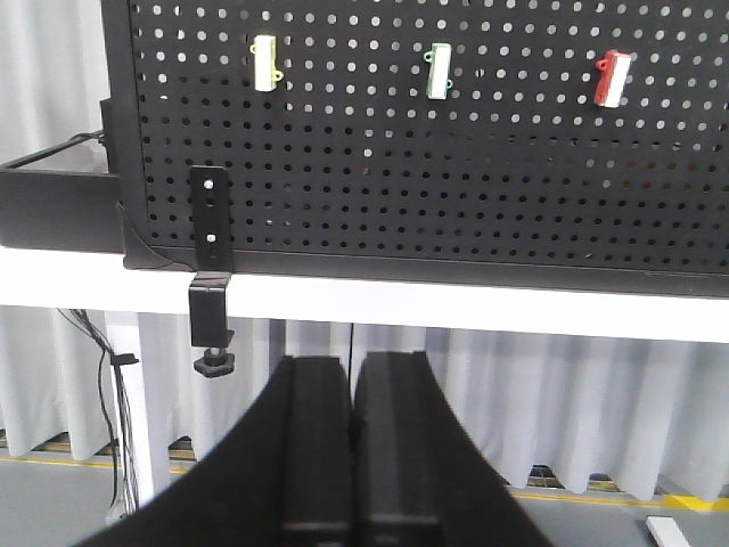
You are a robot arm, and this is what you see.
the point at (704, 193) z distance from camera: 44.9 cm
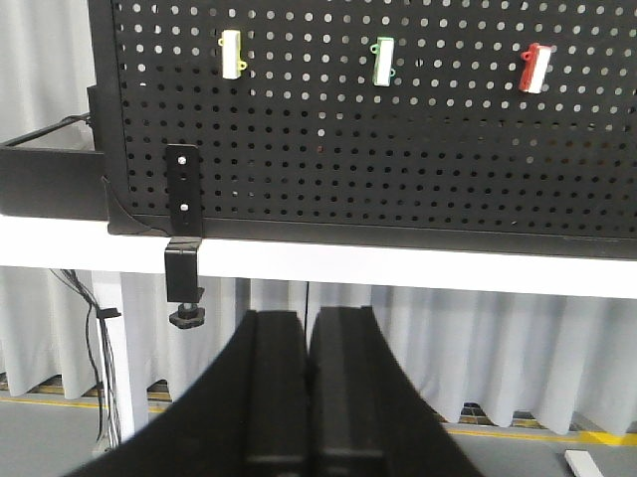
the point at (327, 353) z distance from camera: 9.7 cm
